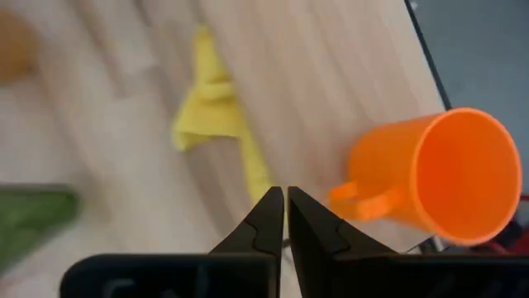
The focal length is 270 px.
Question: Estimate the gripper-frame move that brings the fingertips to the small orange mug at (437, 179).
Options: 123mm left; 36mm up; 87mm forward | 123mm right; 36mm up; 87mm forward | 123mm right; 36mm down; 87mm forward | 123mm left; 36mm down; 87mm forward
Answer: 123mm right; 36mm down; 87mm forward

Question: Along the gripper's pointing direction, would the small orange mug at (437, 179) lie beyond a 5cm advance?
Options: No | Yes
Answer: Yes

